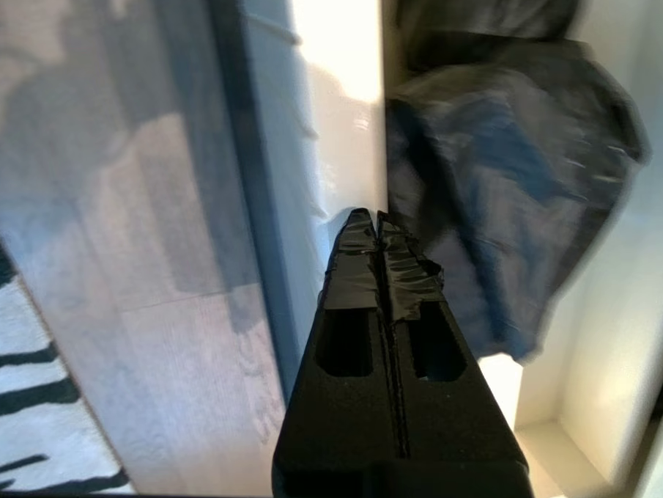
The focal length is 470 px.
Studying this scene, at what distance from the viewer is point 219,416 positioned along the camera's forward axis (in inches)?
27.80

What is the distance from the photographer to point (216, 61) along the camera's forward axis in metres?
0.484

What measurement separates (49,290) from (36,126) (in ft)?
0.626

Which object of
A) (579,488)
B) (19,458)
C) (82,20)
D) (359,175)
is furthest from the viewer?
(19,458)

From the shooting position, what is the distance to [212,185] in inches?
21.34

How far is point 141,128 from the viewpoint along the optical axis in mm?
496

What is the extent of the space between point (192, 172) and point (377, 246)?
44.1cm

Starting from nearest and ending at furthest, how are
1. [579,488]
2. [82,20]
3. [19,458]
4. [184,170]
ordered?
[579,488] → [82,20] → [184,170] → [19,458]

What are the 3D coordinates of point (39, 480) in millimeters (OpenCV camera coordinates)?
(-419, 331, 662)

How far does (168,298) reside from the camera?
0.593 m

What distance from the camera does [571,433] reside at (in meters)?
0.387

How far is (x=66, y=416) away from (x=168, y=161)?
38.5 cm

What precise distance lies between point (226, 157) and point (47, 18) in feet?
0.673

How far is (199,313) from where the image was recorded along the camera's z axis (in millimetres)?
614

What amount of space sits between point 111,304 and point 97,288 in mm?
26

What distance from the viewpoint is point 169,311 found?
0.603 m

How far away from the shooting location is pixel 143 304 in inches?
23.19

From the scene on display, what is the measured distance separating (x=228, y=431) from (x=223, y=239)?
33.1 centimetres

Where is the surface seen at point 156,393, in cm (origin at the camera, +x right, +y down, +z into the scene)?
(-24.6, 20.2, 65.6)

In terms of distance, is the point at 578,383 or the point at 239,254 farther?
the point at 239,254

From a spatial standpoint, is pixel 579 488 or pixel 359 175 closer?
pixel 359 175

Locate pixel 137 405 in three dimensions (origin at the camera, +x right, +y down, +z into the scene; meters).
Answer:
(-0.273, 0.220, 0.656)
